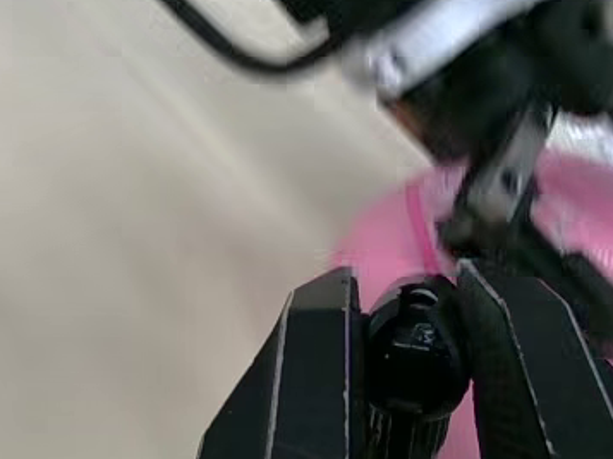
Prompt: Which is closer to where the photo was taken from, the spot at (490, 112) or the spot at (469, 322)? Reply in plain English.
Response: That would be the spot at (469, 322).

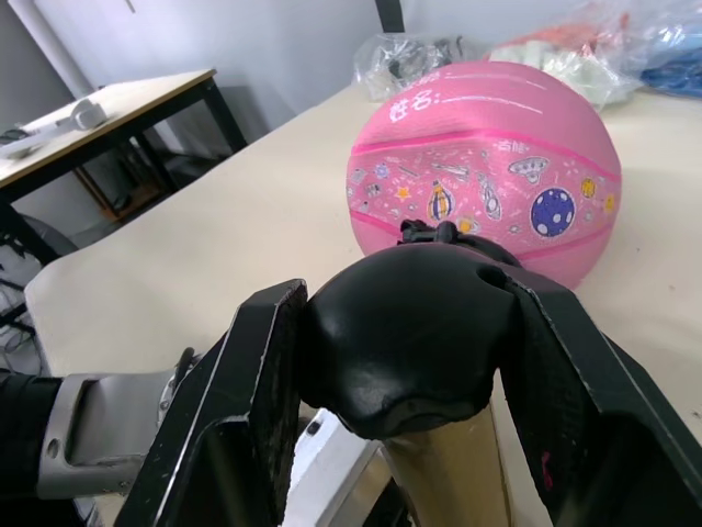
Prompt: Which is closer to where the photo was taken from, the spot at (29, 483) or the black T-handle seen at (399, 336)? Reply in plain English.
Response: That would be the black T-handle seen at (399, 336).

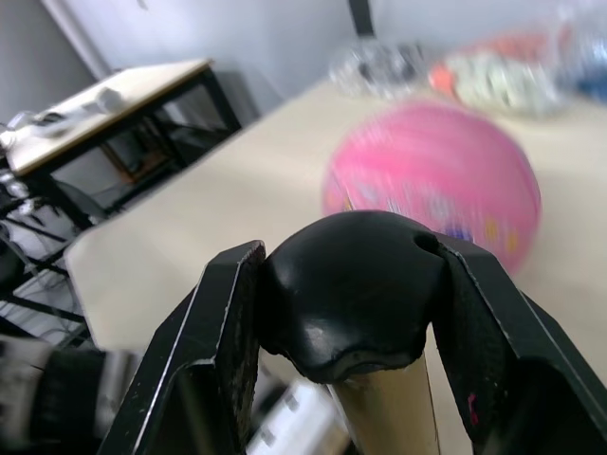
Prompt: Which is closer to where the photo was taken from, the spot at (103, 409) or the rounded black handle seen at (354, 285)? Reply in plain English.
Response: That would be the rounded black handle seen at (354, 285).

